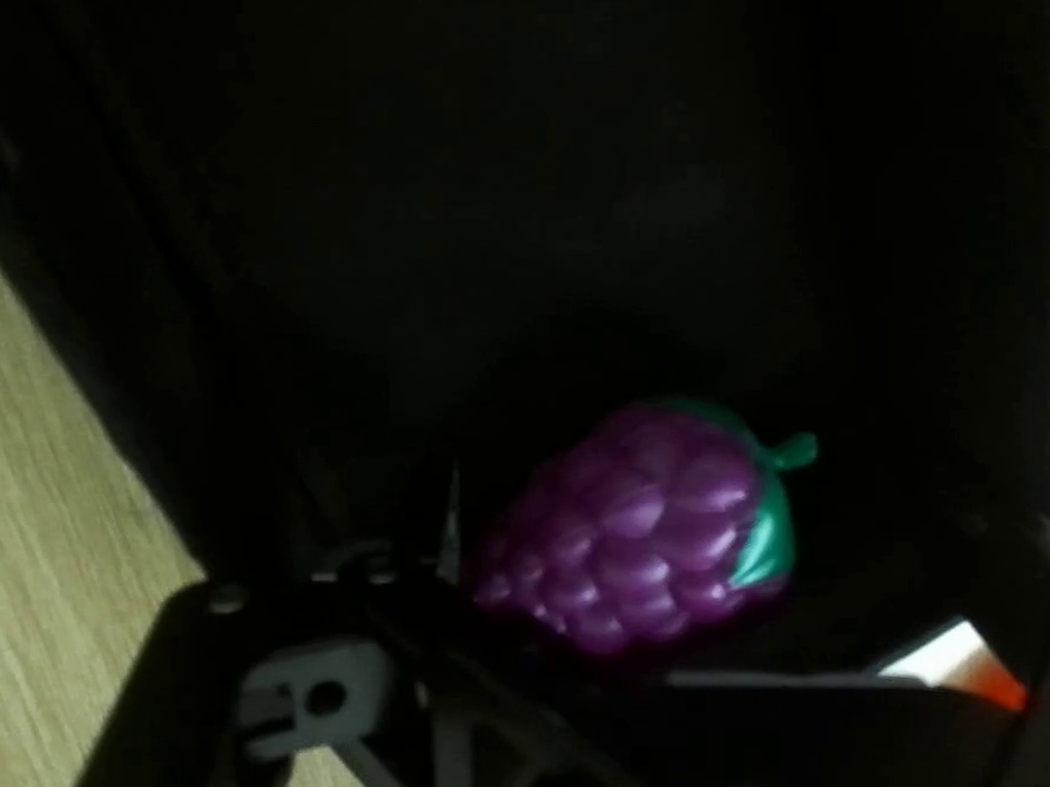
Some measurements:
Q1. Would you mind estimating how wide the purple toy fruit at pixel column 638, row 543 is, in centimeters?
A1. Close to 5.6 centimeters.

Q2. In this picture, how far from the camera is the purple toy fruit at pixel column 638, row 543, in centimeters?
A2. Approximately 16.6 centimeters.

